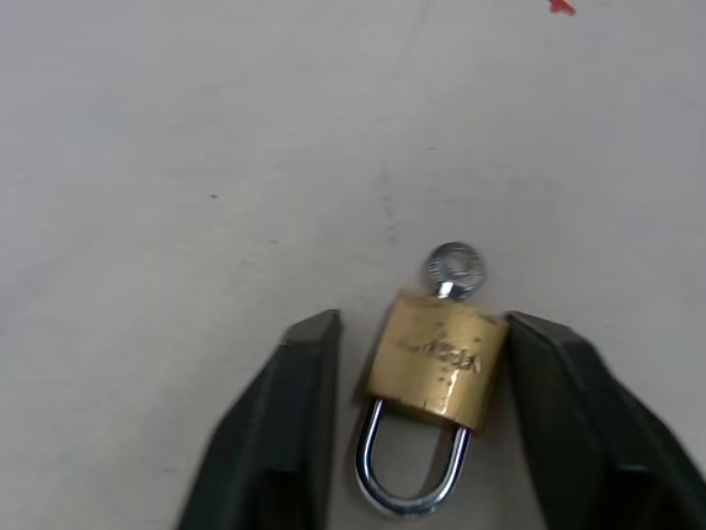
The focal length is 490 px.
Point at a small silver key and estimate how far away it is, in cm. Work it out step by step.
Pixel: (456, 265)
Opposite edges: (427, 283), (482, 258)
Span in the image = sqrt((482 - 427)^2 + (283 - 258)^2) = 60 px
Real span ≈ 1.4 cm
Distance from the camera = focal length * real span / span in the image = 490 * 1.4 / 60 = 11.4 cm
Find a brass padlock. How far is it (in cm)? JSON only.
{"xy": [435, 359], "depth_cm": 9.0}
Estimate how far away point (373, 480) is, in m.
0.091
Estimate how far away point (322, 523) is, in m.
0.076
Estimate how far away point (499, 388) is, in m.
0.102
